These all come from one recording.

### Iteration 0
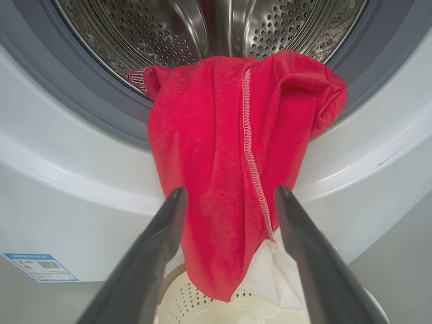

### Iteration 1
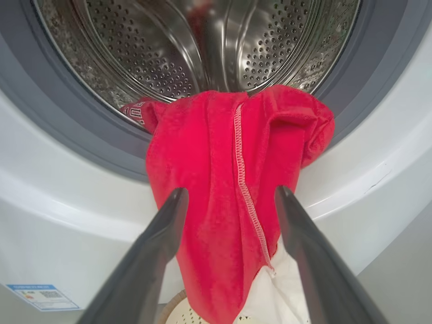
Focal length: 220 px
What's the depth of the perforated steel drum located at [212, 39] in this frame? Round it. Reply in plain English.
Looking through the camera, the perforated steel drum located at [212, 39] is about 0.46 m away.
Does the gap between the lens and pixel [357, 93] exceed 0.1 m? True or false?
True
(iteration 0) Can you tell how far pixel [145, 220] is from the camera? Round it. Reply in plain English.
From where the picture was taken, pixel [145, 220] is about 0.27 m away.
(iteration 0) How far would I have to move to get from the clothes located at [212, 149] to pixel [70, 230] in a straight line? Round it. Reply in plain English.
distance from the clothes located at [212, 149] to pixel [70, 230] is roughly 0.23 m
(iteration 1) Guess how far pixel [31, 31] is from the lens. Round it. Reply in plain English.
Measured from the camera, pixel [31, 31] is 0.19 m away.
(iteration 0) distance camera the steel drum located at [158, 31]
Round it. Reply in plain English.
From the lens, the steel drum located at [158, 31] is about 0.46 m away.
